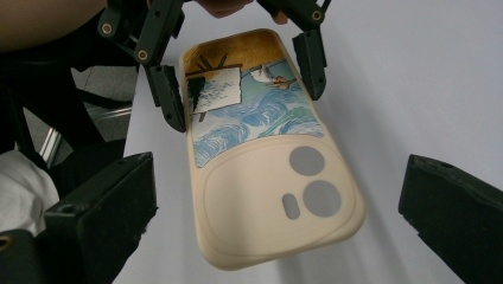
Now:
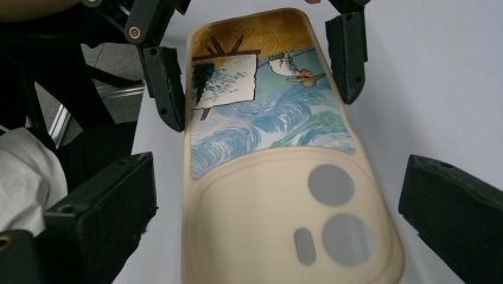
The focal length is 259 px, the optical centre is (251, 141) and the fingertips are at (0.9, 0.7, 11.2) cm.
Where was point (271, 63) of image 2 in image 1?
[251, 73]
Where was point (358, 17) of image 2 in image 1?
[316, 33]
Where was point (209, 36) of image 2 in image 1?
[198, 55]
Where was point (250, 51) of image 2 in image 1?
[234, 65]
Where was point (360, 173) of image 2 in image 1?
[328, 150]
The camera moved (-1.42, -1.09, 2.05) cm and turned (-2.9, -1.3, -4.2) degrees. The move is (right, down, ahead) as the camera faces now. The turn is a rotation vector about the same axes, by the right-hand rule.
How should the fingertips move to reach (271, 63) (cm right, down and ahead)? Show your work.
Match in image 1: (251, 73)
Lens distortion: small
Without the rotation = (251, 73) rotated by (2.9, 1.3, 4.2) degrees = (262, 59)
Shift in x = 262 - 271 = -9 px, too small to triangulate
Estimated depth: about 14.3 cm
Right of the camera = (x - centre x) * depth / focal length = (271 - 251) * 14.3 / 259 = 1.1 cm
Down from the camera = (y - centre y) * depth / focal length = (63 - 141) * 14.3 / 259 = -4.3 cm
Offset = (right, down, depth) - fingertips = (1.1, -4.3, 14.3) - (0.9, 0.7, 11.2) = (0.2, -5.0, 3.1) cm
Between the fingers? no
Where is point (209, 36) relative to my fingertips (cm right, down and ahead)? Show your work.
Match in image 1: (198, 55)
Lens distortion: small
Without the rotation = (198, 55) rotated by (2.9, 1.3, 4.2) degrees = (210, 37)
Shift in x = 210 - 209 = 1 px, too small to triangulate
Estimated depth: about 16.2 cm
Right of the camera = (x - centre x) * depth / focal length = (209 - 251) * 16.2 / 259 = -2.6 cm
Down from the camera = (y - centre y) * depth / focal length = (36 - 141) * 16.2 / 259 = -6.6 cm
Offset = (right, down, depth) - fingertips = (-2.6, -6.6, 16.2) - (0.9, 0.7, 11.2) = (-3.5, -7.3, 5.0) cm
Between the fingers? no
